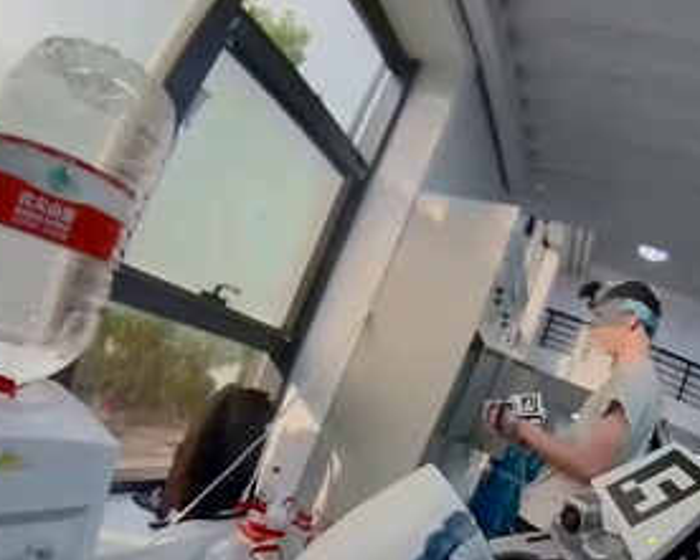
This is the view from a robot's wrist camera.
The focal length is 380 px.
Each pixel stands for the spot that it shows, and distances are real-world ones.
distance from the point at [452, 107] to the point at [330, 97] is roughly 21 in
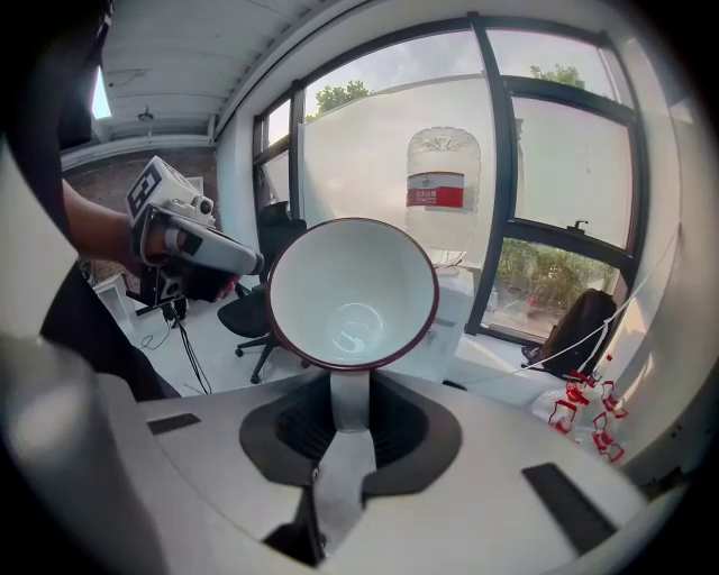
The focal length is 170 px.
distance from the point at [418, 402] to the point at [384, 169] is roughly 54 in
